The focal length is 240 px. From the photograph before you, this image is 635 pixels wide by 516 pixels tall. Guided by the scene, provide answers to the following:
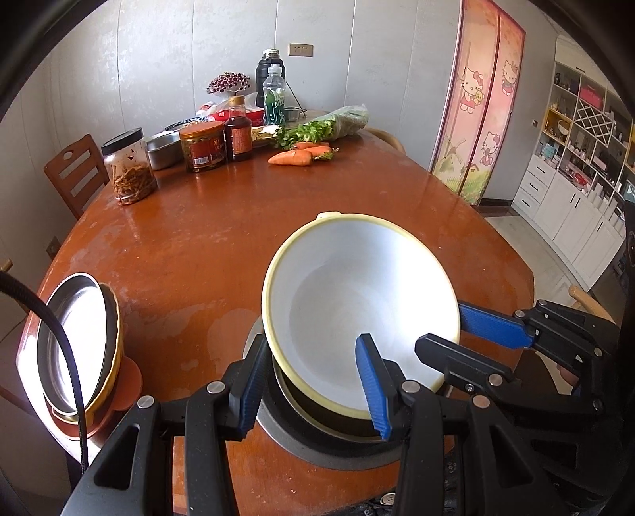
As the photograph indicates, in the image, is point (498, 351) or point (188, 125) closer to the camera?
point (498, 351)

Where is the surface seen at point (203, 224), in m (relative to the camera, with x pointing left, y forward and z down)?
(0.160, 0.320, -0.077)

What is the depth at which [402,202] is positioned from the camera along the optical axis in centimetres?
39.4

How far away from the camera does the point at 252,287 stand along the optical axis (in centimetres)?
24.8

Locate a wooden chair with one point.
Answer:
(74, 175)

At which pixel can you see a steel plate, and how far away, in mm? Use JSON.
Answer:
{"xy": [337, 453], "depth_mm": 112}

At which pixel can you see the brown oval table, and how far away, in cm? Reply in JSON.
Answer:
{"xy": [206, 246], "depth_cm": 28.8}

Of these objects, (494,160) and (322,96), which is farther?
(494,160)

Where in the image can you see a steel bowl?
(318, 421)

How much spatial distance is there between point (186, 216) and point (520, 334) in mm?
414

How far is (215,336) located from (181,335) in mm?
36

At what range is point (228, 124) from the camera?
1.388 feet

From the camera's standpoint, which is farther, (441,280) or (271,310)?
(441,280)

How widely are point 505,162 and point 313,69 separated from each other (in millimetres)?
2123

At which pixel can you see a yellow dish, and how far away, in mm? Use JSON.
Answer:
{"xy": [114, 370], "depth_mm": 124}

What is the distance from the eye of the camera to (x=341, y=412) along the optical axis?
0.099 metres

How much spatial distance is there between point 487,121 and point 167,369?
7.649 ft

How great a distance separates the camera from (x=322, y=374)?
130mm

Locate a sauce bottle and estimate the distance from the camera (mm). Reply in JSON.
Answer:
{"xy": [237, 131], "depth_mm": 431}

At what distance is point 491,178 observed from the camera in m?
1.831

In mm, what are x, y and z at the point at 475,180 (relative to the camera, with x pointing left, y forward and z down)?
(-1492, 1773, -903)

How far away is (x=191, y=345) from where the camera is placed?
197 millimetres

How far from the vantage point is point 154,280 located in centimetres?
24.4
